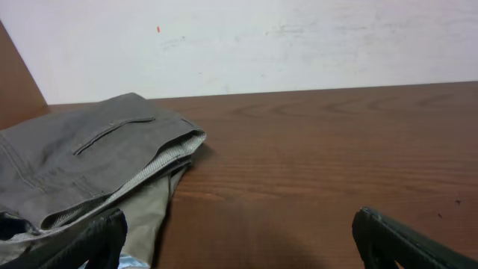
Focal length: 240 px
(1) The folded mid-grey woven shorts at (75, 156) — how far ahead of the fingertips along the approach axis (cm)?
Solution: 20.5
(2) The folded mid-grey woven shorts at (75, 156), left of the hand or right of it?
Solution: left
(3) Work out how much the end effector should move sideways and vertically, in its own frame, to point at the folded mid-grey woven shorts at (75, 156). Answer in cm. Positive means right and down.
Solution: [-22.2, 9.6]
